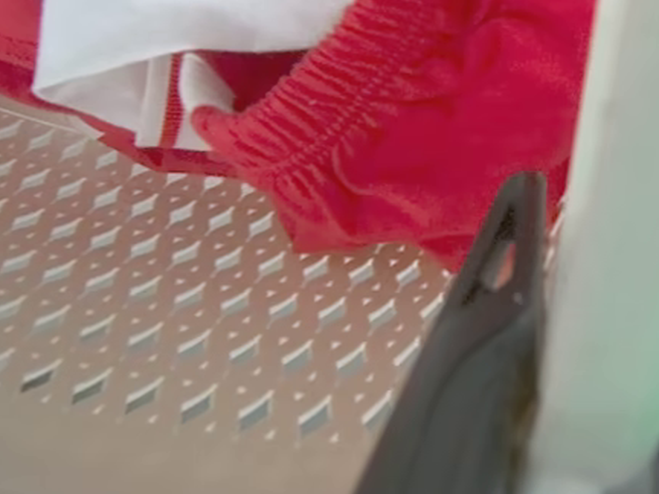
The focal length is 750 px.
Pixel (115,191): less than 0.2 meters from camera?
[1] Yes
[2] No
[2]
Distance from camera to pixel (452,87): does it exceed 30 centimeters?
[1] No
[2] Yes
[1]
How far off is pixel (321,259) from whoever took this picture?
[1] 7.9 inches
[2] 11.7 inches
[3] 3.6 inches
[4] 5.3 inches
[1]
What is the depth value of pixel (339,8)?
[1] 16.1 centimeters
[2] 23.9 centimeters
[1]
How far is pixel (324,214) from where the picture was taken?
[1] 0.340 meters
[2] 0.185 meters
[2]
